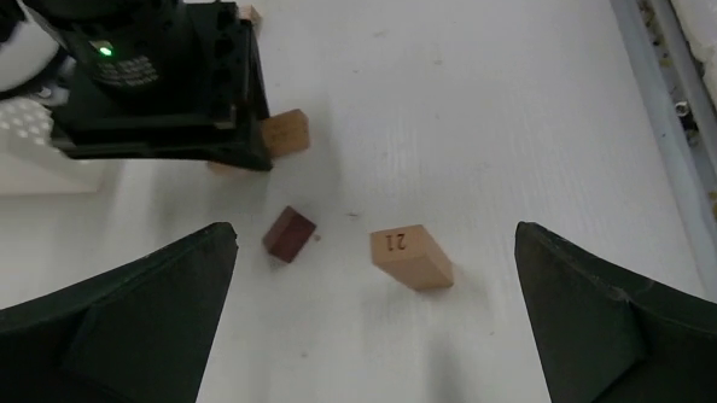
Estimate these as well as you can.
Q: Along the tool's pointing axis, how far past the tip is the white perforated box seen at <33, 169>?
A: The gripper's remaining advance to be level with the white perforated box seen at <33, 169> is 13.5 cm.
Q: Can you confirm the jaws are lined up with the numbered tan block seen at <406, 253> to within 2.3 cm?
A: No.
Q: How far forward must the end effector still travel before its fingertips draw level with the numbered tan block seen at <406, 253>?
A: Only counting the approach direction, the numbered tan block seen at <406, 253> is forward of the fingertip plane by 2.2 cm.
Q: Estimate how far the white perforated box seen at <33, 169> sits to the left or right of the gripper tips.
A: Measured left/right from the fingertips, the white perforated box seen at <33, 169> sits 24.6 cm left.
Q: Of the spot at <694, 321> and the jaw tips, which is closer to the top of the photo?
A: The jaw tips are closer to the top edge than the spot at <694, 321>.
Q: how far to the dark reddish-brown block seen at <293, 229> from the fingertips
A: The gap between the jaw tips and the dark reddish-brown block seen at <293, 229> is about 14.9 cm.
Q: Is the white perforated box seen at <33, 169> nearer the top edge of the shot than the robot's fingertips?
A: Yes.
